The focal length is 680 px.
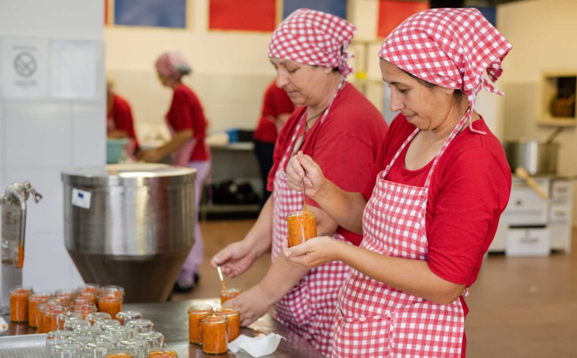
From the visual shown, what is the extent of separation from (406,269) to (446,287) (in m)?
0.09

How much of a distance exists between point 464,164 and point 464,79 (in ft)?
0.61

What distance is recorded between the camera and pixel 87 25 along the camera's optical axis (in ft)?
10.8

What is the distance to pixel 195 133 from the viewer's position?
4.83 meters

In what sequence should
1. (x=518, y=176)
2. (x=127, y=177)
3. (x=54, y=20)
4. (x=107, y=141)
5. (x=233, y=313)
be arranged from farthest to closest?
(x=518, y=176), (x=107, y=141), (x=54, y=20), (x=127, y=177), (x=233, y=313)

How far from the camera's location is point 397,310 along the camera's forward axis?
1.63 meters

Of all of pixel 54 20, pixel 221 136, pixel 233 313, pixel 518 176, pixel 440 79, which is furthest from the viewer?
pixel 221 136

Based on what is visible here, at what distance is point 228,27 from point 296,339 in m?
7.02

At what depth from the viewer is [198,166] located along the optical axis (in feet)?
16.2

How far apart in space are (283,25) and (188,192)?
0.94 metres

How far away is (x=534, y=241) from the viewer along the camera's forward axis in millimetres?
6504

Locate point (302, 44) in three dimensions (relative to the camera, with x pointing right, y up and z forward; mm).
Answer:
(40, 394, 1998)

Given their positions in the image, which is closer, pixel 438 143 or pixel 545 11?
pixel 438 143

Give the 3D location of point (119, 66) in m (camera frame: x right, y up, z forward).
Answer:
(-2.04, 1.36, 8.25)

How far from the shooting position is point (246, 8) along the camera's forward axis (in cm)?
846

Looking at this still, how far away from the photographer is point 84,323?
1.76 metres

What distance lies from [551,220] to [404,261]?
5624 mm

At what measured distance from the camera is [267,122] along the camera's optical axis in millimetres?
5688

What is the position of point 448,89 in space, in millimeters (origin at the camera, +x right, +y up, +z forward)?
(355, 199, 1511)

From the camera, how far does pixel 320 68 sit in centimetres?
205

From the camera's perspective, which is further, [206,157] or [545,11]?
[545,11]

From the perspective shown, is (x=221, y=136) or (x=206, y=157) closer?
(x=206, y=157)

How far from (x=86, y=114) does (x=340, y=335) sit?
209 cm
